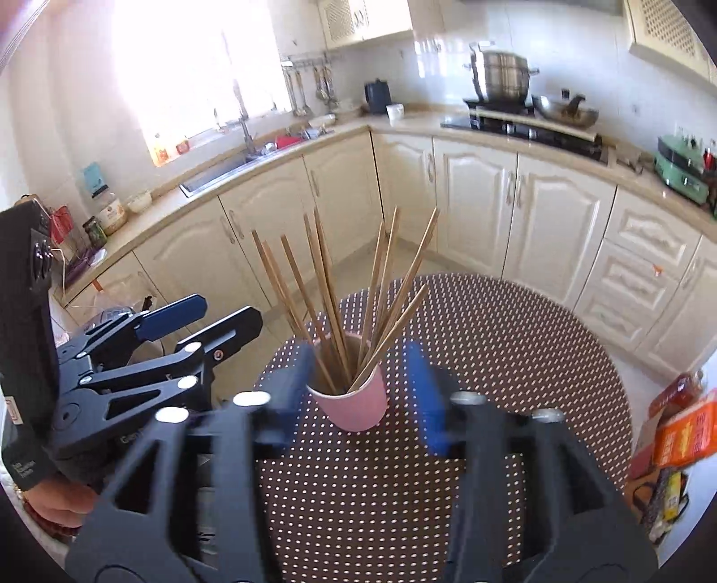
**Distance from camera: which is greater, point <559, 205> or point <477, 332>?**
Point <559, 205>

**Less than 100 mm from the camera: is that where point <349, 453> is? (yes/no)**
No

**Check which of point <503, 79> and point <405, 146> is farther from the camera.**
Point <405, 146>

**How far do you reckon point <559, 205> is from point <503, 79>? Give it in millimeters.**
551 mm

